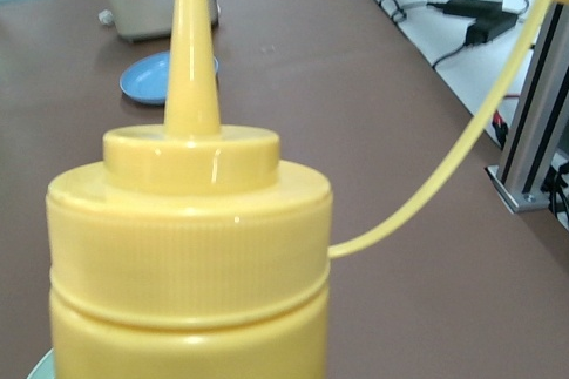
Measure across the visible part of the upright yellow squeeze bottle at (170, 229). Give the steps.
Actual size ≈ 5.4 cm
Opposite edges: (48, 229), (330, 229)
Size in the image = 330 - 48 = 282 px
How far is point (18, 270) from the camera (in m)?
0.586
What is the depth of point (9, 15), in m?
1.430
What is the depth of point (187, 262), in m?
0.076
